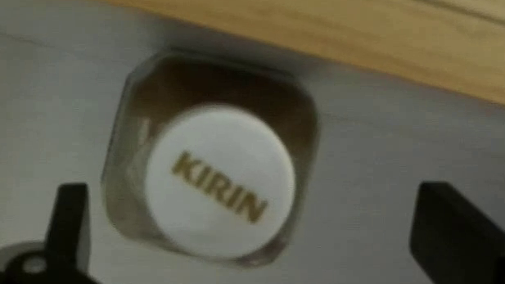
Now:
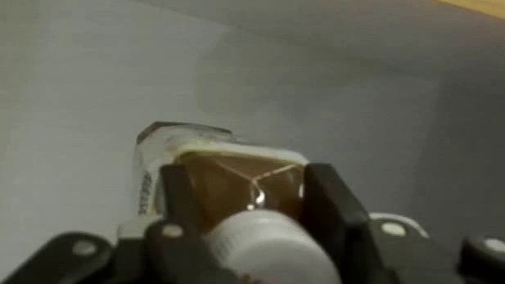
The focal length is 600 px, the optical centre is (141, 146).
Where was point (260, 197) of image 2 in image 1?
moved
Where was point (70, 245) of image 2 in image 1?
on the gripper
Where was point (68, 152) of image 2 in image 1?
hidden
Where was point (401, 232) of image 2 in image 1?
on the gripper
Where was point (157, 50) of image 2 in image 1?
hidden
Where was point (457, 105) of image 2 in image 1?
out of view
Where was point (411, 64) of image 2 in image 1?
out of view
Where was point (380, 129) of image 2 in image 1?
hidden
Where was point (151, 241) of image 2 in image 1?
on the gripper
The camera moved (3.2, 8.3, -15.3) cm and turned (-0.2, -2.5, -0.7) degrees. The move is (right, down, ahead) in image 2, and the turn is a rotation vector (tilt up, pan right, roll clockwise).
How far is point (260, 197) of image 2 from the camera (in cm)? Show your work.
In image 1: it moved, so can't triangulate
Depth: about 16.3 cm
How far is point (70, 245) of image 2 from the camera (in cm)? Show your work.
In image 1: it moves with the camera, so can't triangulate
Depth: about 11.8 cm
